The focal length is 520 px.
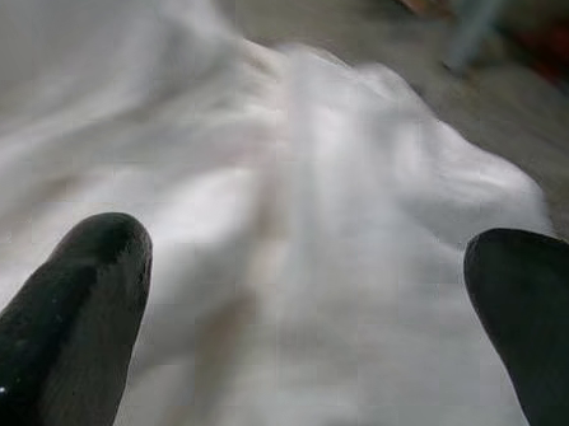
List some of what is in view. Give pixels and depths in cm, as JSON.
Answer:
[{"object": "white cloth", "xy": [302, 299], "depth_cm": 15.0}]

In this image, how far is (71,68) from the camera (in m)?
0.15

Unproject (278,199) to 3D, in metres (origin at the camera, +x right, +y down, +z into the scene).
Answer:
(-0.002, -0.004, 0.161)

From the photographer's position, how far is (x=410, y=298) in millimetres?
162

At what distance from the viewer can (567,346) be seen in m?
0.07

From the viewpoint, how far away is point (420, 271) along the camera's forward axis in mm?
168

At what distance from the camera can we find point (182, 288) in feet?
0.46

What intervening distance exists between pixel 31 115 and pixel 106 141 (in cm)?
2.3

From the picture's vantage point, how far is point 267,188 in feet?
0.53

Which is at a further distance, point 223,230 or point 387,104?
point 387,104

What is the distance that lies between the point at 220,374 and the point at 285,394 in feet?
0.06

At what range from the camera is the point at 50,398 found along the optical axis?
5.9 cm

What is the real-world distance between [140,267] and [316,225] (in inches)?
2.87

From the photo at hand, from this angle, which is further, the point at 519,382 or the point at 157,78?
the point at 157,78

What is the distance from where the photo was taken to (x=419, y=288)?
0.542 ft

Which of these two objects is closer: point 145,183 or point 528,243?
point 528,243

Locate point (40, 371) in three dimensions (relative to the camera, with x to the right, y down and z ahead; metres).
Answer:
(-0.028, 0.018, 0.058)
